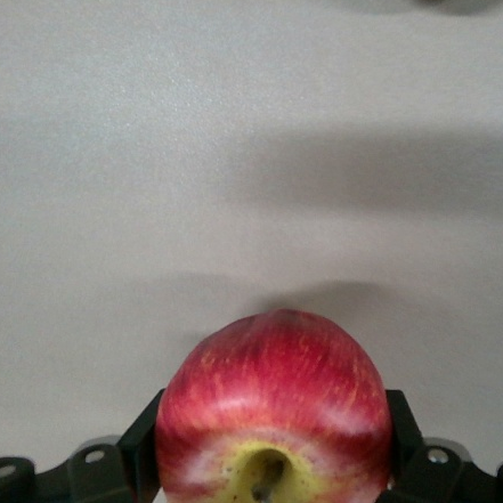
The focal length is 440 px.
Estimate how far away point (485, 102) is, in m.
0.17
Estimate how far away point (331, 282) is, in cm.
18.8
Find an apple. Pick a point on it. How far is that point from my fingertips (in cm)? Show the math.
Where the fingertips would meet: pixel (280, 421), depth ~ 16.4 cm
Apple: pixel (273, 426), depth ~ 11.2 cm
Forward = object depth - fingertip depth = 11.2 - 16.4 = -5.2 cm
Right of the fingertips ~ 0.1 cm
Down from the fingertips ~ -1.9 cm
Total distance = sqrt(forward**2 + right**2 + down**2) = sqrt((-5.2)**2 + 0.1**2 + (-1.9)**2) = 5.5 cm
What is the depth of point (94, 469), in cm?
10.5
